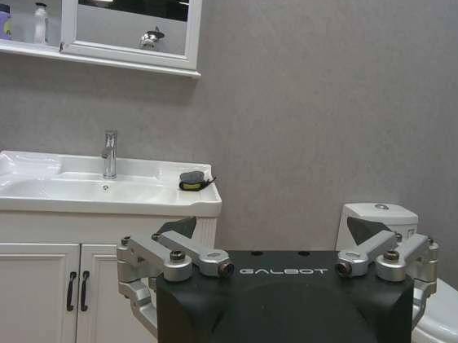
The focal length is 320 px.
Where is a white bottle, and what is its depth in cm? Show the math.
Position in the image: (41, 13)
Edges: (40, 2), (40, 43)
Span in the image = 43 - 2 = 41 px
True span ≈ 14.2 cm
Distance = focal length * true span / span in the image = 320 * 14.2 / 41 = 110.8 cm
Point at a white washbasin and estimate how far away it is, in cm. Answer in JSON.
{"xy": [38, 182], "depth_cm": 113.1}
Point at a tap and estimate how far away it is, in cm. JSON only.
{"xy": [111, 134], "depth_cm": 120.6}
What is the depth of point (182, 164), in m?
1.360
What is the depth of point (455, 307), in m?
0.941
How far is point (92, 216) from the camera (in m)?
0.884
